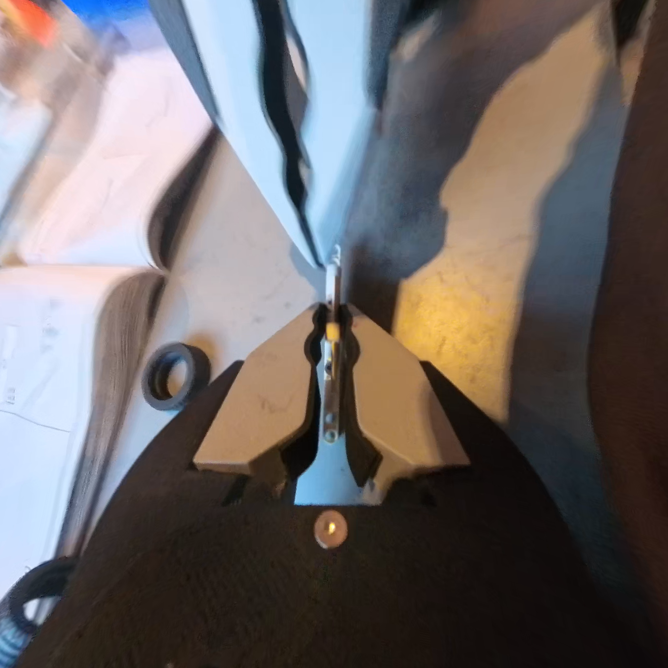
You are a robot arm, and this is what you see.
Give me the depth of the spot at 432,320. (in cm) Digits only.
14.2
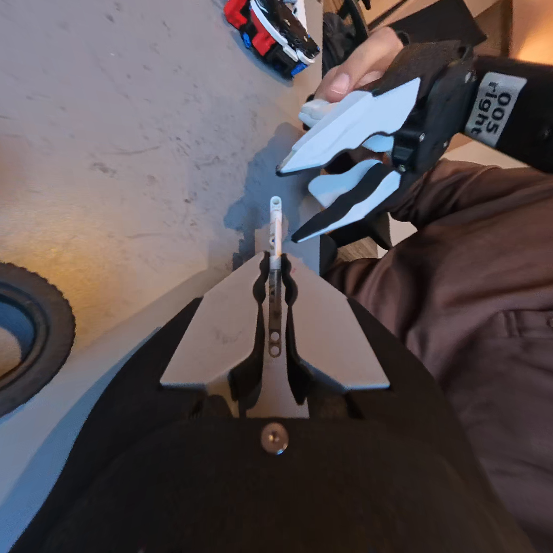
Give me the depth of the spot at 47,431. (in cm) Digits only.
7.8
